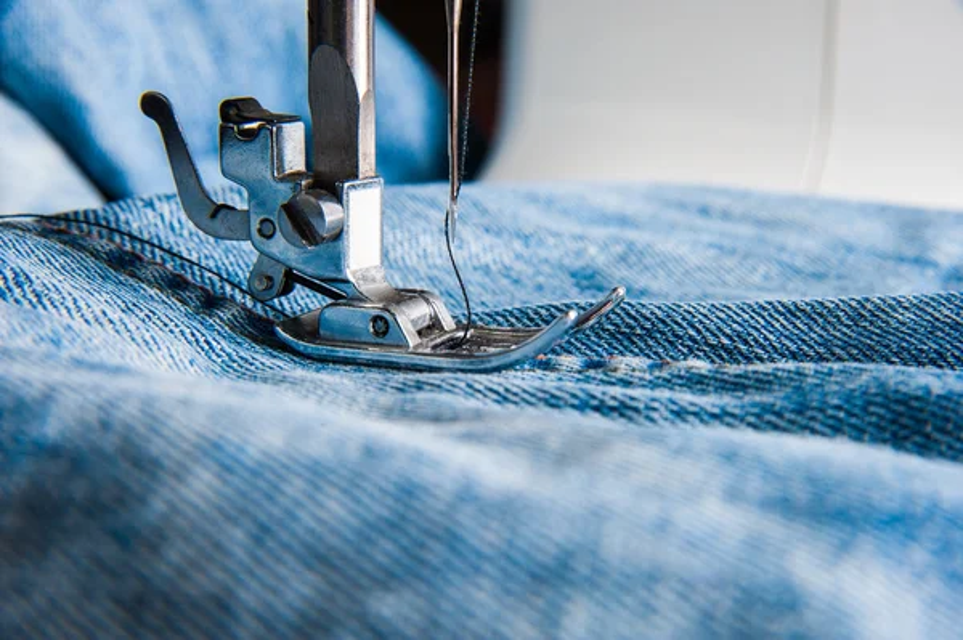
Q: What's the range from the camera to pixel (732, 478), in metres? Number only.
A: 0.133
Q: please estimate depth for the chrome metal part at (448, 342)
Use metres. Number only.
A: 0.173
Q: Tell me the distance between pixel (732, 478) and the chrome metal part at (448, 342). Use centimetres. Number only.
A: 4.7
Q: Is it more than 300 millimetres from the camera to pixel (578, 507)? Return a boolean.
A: False
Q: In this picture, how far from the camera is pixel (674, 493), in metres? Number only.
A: 0.131
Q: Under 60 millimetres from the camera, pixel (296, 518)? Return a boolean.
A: False
